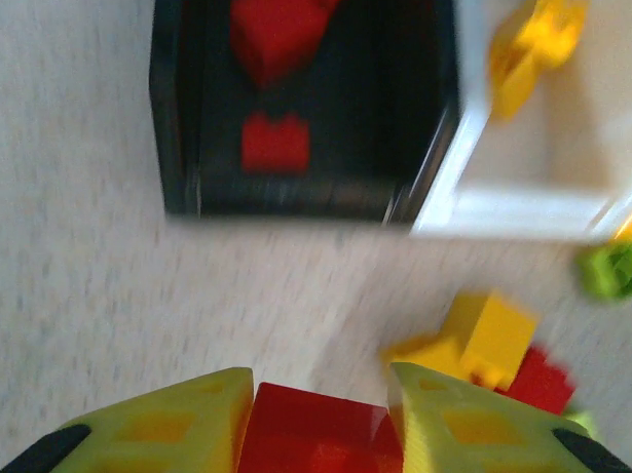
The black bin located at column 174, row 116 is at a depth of 146 millimeters.
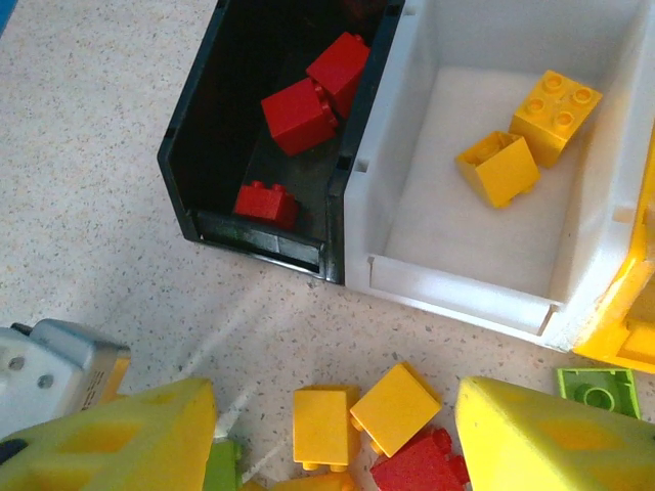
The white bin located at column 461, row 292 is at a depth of 206 millimeters.
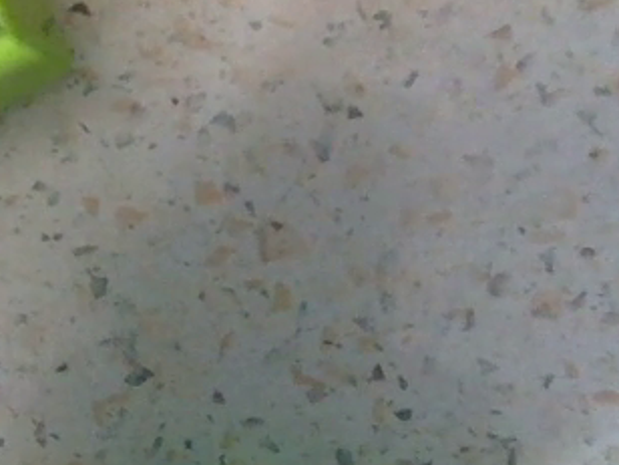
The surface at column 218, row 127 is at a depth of 89 millimeters.
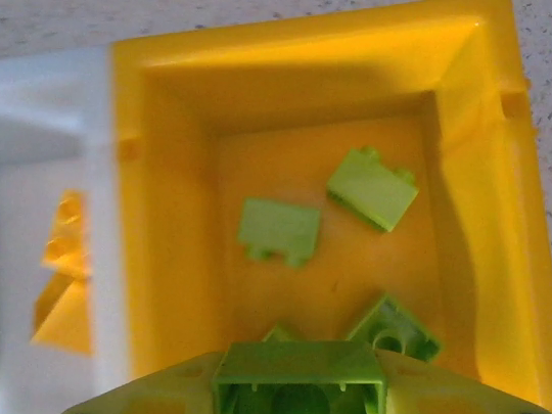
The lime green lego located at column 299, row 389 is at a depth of 79 millimeters.
